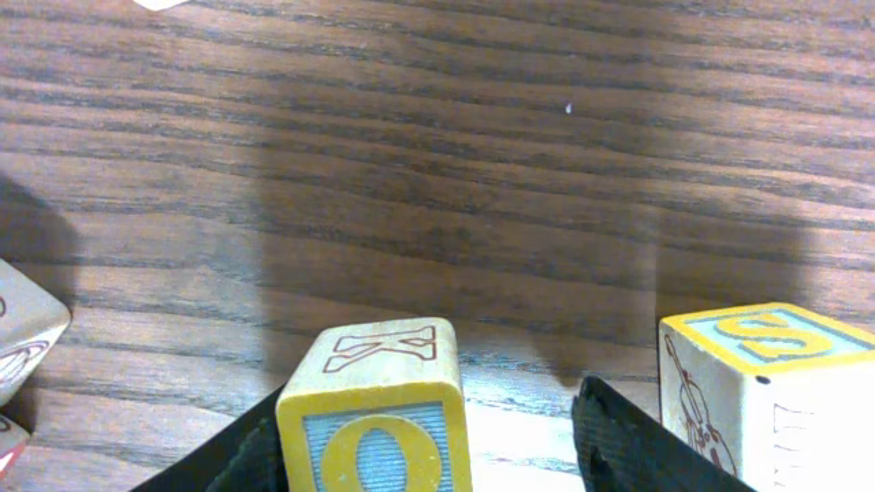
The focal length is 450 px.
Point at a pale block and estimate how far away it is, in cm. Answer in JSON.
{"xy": [372, 402], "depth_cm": 6.9}
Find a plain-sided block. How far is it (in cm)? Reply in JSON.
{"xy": [34, 315], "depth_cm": 8.9}
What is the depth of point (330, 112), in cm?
9.1
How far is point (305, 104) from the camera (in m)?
0.091
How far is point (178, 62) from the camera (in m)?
0.089
